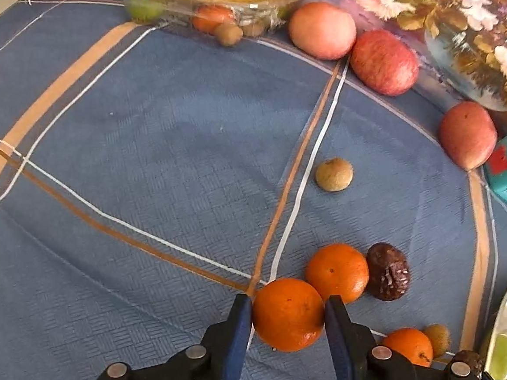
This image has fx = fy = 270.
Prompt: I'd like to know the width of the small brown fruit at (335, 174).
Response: ~3 cm

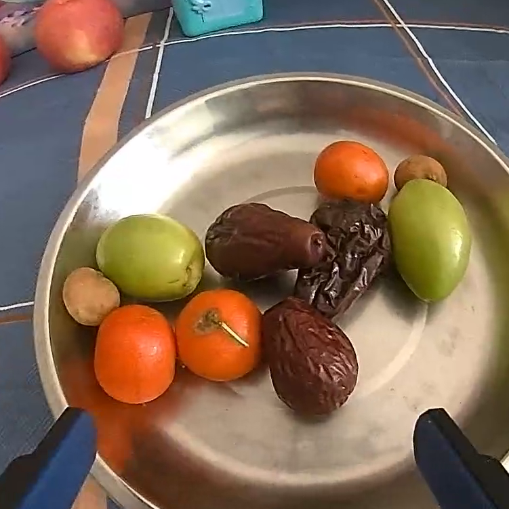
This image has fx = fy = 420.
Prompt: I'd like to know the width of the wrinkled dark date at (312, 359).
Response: ~3 cm

